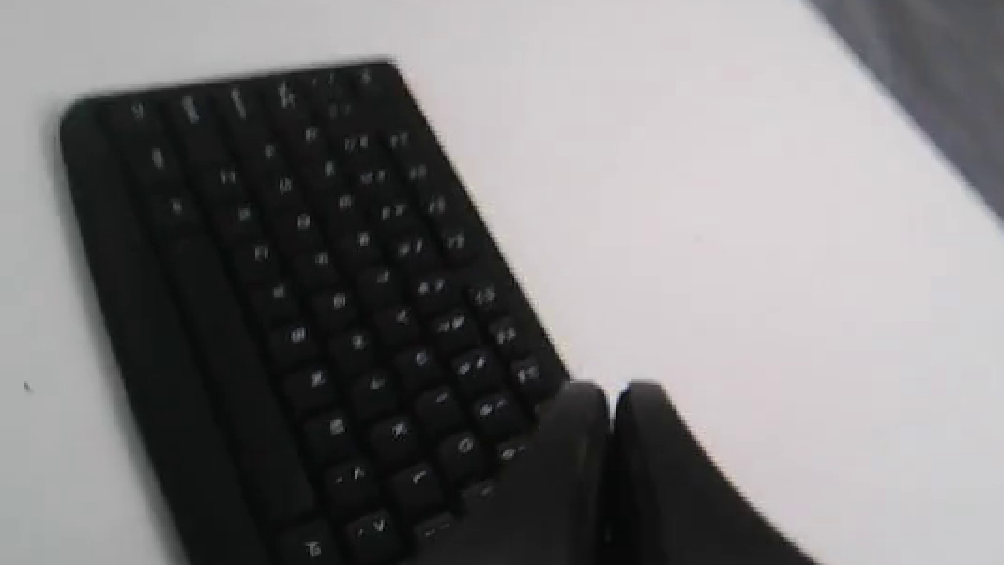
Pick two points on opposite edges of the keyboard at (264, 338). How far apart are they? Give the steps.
Actual span ≈ 14.7 cm
Edge pixels: (128, 393), (495, 246)
Apparent span = √((495 - 128)² + (393 - 246)²) = 395 px
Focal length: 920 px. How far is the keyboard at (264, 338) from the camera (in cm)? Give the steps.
Depth = focal length · actual span / apparent span = 920 · 14.7 / 395 = 34.2 cm
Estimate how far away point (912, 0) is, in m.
1.132
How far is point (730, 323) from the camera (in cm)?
45.4
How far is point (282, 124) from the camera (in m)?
0.390
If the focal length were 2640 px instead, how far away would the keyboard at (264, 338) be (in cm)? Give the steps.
Depth = focal length · actual span / apparent span = 2640 · 14.7 / 395 = 98.2 cm
